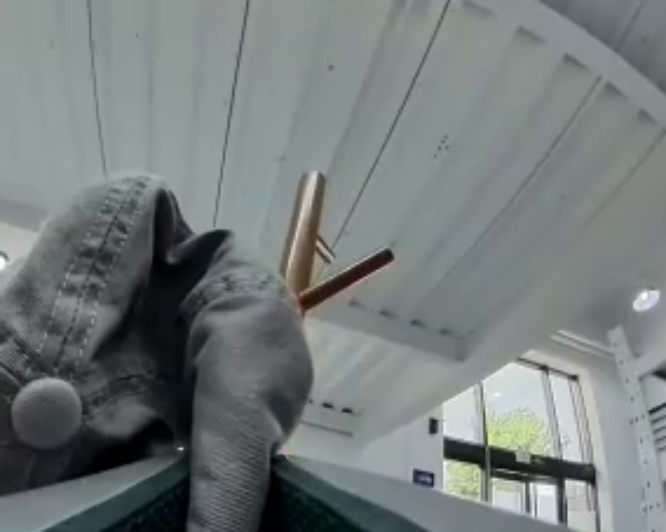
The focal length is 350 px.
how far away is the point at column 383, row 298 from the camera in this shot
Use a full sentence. The point at column 383, row 298 has a depth from the camera of 2430 millimeters.
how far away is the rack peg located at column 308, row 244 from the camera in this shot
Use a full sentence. The rack peg located at column 308, row 244 has a depth from the camera of 329 millimeters.
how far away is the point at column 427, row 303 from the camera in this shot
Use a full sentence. The point at column 427, row 303 has a depth from the camera of 2427 millimeters.
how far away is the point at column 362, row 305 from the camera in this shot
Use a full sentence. The point at column 362, row 305 has a depth from the camera of 2491 millimeters.
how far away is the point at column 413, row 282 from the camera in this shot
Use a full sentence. The point at column 413, row 282 has a depth from the camera of 2293 millimeters.
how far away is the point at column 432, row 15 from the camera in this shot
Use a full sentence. The point at column 432, row 15 has a depth from the camera of 1241 millimeters.
